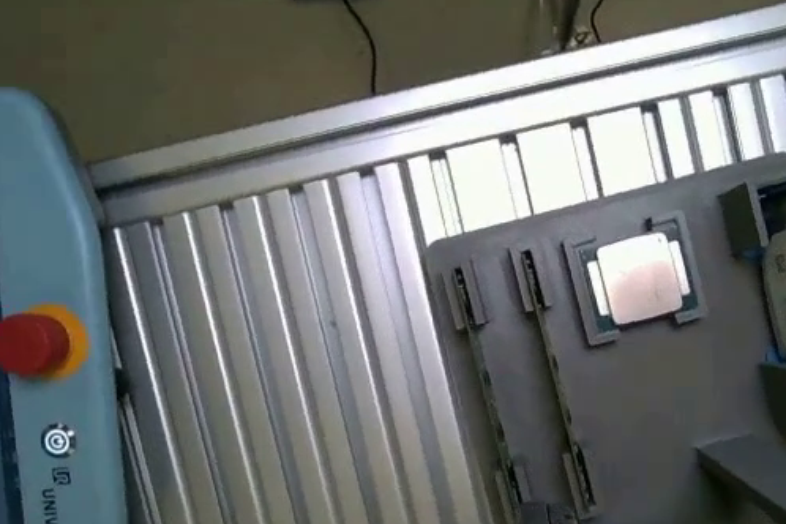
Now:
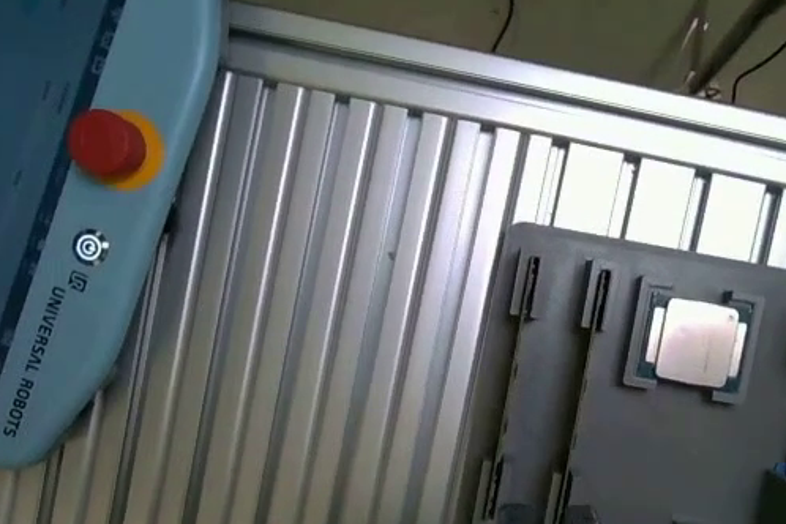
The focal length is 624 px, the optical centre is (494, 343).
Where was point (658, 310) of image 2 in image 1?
[591, 264]
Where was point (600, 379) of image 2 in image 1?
[568, 350]
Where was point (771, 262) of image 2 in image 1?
[677, 174]
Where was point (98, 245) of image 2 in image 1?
[64, 435]
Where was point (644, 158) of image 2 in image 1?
[518, 133]
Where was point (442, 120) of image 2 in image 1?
[323, 184]
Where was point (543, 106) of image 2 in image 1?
[406, 129]
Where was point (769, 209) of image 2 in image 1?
[653, 126]
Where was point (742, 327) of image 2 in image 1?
[674, 245]
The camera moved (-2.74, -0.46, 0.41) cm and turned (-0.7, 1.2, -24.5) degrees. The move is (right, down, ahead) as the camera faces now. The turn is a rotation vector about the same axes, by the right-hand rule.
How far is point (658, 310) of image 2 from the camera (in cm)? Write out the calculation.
Same point in image 1: (591, 264)
Lens distortion: small
Corrected for the turn = (591, 264) rotated by (0.7, -1.2, 24.5) degrees = (604, 301)
Shift in x = 604 - 658 = -54 px
Pixels from centre = 604 - 494 = 110 px
Depth = (focal length * move right - pixels from centre * move ahead) / shift = (624 * (-2.74) - 110 * 0.41) / (-54) = (-1709.76 - 45.1) / (-54) = -1754.86 / (-54) = 32.5 cm
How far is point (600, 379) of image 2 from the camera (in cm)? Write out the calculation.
Same point in image 1: (568, 350)
Lens distortion: small
Corrected for the turn = (568, 350) rotated by (0.7, -1.2, 24.5) degrees = (547, 370)
Shift in x = 547 - 600 = -53 px
Pixels from centre = 547 - 494 = 53 px
Depth = (focal length * move right - pixels from centre * move ahead) / shift = (624 * (-2.74) - 53 * 0.41) / (-53) = (-1709.76 - 21.73) / (-53) = -1731.49 / (-53) = 32.7 cm
